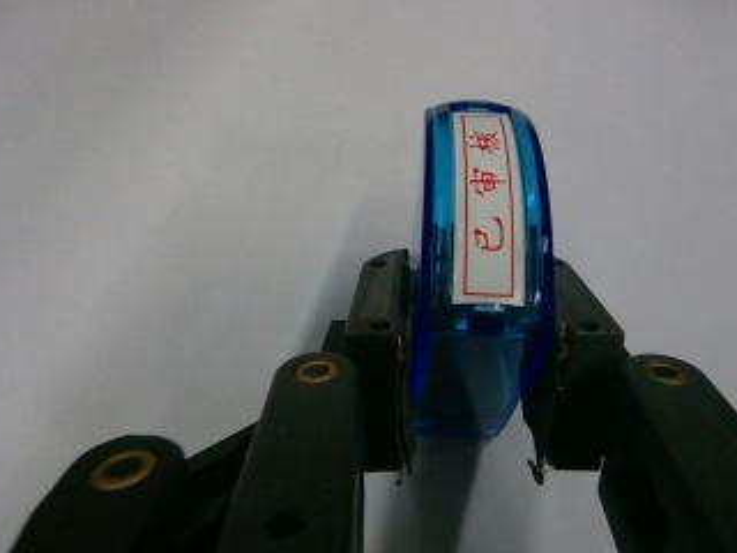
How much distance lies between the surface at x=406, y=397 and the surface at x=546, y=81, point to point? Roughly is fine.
About 15 centimeters
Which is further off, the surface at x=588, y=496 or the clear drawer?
There isn't a clear drawer in this view.
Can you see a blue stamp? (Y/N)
Y
